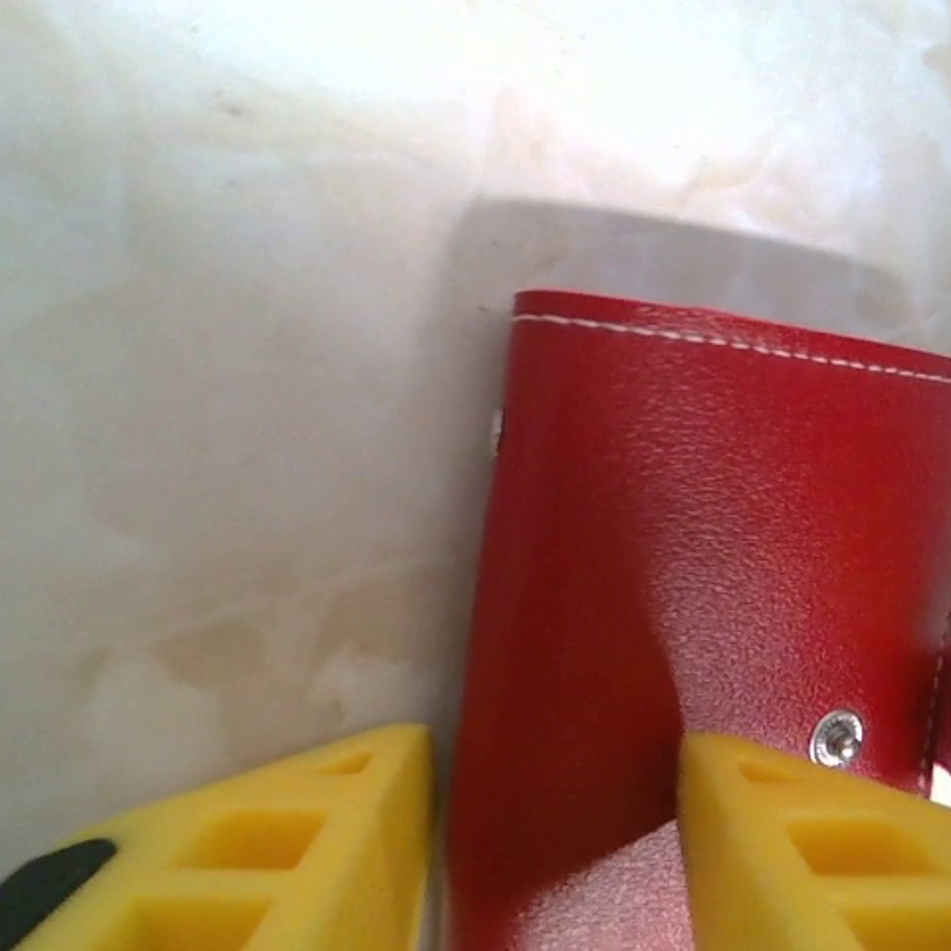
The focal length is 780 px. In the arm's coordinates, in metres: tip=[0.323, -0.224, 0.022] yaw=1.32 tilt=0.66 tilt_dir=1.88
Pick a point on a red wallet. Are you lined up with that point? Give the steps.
Red wallet: at (734, 516)
Going straight down, the gripper lands at: (554, 766)
Offset right in the image ≈ 0.019 m
Offset up in the image ≈ 0.031 m
Image right, in the arm's axes = (cos(yaw), sin(yaw)) = (cos(1.32), sin(1.32)) = (0.248, 0.969)
Image up, in the arm's axes = (-sin(yaw), cos(yaw)) = (-0.969, 0.248)
Move = offset right · image right + offset up · image up = 0.019 · (0.248, 0.969) + 0.031 · (-0.969, 0.248) = (-0.025, 0.026) m
Goal = tip + move = (0.323, -0.224) + (-0.025, 0.026) = (0.298, -0.198) m
Distance to move = √((-0.025)² + 0.026²) = 0.036 m
Lined up (within 0.02 m)? 0.036 ≥ 0.02, so no
